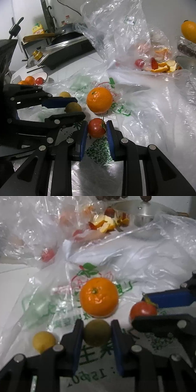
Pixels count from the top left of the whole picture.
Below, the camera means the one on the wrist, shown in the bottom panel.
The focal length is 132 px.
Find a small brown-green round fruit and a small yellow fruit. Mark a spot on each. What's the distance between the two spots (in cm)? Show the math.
Small brown-green round fruit: at (97, 332), depth ≈ 10.6 cm
Small yellow fruit: at (43, 341), depth ≈ 12.2 cm
Gap across the image ≈ 5.8 cm
Depth gap = 12.2 - 10.6 = 1.6 cm
Distance = √(gap across the image² + depth gap²) = √(5.8² + 1.6²) = 6.0 cm
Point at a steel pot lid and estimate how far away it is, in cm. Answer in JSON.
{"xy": [143, 209], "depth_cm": 23.0}
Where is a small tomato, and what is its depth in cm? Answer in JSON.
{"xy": [47, 255], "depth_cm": 22.7}
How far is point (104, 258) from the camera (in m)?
0.166
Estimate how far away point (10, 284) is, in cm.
22.2
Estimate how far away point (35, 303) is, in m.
0.152
